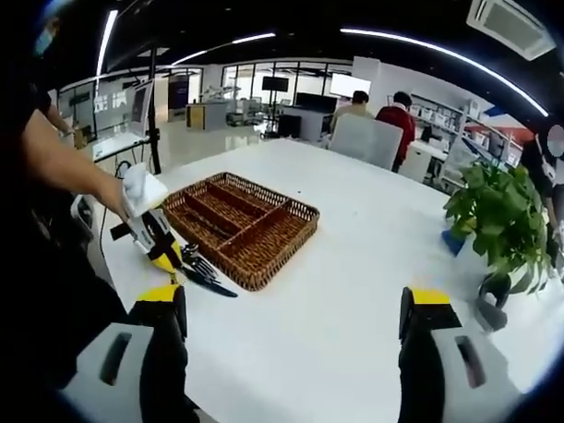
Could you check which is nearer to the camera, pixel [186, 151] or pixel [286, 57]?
Pixel [186, 151].

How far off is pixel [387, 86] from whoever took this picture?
374 cm.

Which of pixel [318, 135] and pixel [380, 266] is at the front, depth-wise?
Pixel [380, 266].

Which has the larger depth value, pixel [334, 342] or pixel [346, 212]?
Pixel [346, 212].

